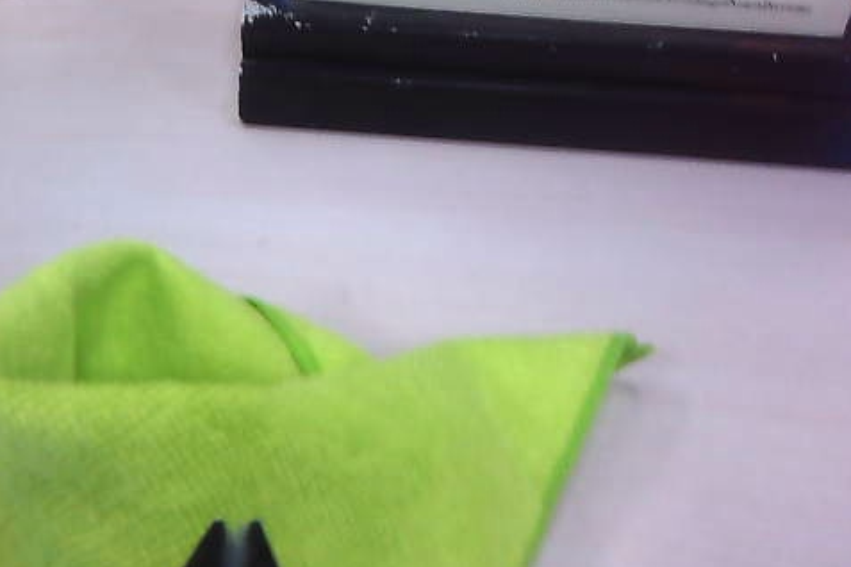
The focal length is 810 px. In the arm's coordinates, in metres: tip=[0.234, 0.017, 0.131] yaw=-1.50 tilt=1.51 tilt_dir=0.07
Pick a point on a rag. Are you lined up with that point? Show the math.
Rag: at (211, 468)
Going straight down, the gripper lands: below the image
Error right in the image ≈ -0.009 m
Error up in the image ≈ 0.038 m
Image right, in the arm's axes = (cos(yaw), sin(yaw)) = (cos(-1.50), sin(-1.50)) = (0.071, -0.997)
Image up, in the arm's axes = (-sin(yaw), cos(yaw)) = (0.997, 0.071)
Move = error right · image right + error up · image up = -0.009 · (0.071, -0.997) + 0.038 · (0.997, 0.071) = (0.037, 0.012) m
Target = tip + move = (0.234, 0.017) + (0.037, 0.012) = (0.271, 0.029) m
Length of the move = √(0.037² + 0.012²) = 0.039 m
Lined up (within 0.02 m)? 0.039 ≥ 0.02, so no
